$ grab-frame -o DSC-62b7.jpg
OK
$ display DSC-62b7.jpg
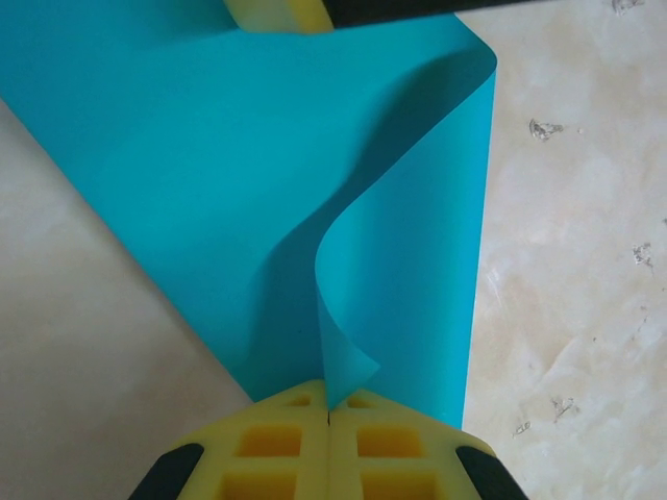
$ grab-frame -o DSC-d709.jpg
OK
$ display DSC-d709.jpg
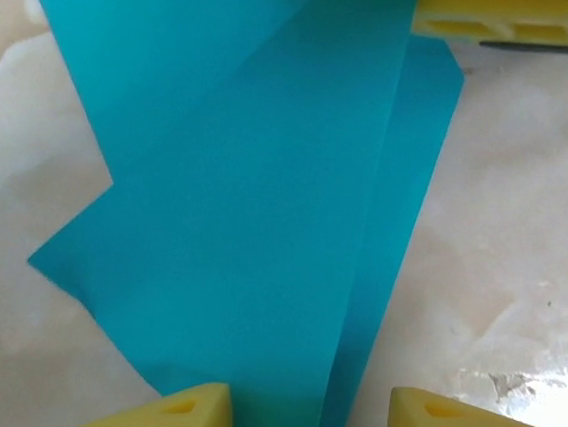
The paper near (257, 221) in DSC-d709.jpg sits 117 millimetres from the camera.
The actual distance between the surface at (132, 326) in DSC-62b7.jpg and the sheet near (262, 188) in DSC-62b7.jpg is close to 39 millimetres.
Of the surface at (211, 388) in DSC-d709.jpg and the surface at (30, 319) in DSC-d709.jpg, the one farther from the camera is the surface at (30, 319) in DSC-d709.jpg.
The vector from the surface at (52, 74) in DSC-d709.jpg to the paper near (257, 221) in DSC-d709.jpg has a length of 71 millimetres.
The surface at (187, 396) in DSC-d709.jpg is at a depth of 83 millimetres.
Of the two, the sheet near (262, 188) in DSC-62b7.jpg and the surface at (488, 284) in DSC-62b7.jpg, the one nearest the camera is the sheet near (262, 188) in DSC-62b7.jpg.
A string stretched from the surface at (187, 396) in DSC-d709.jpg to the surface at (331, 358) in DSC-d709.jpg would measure 37 millimetres.
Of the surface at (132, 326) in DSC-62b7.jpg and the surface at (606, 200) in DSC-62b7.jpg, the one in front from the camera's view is the surface at (132, 326) in DSC-62b7.jpg.
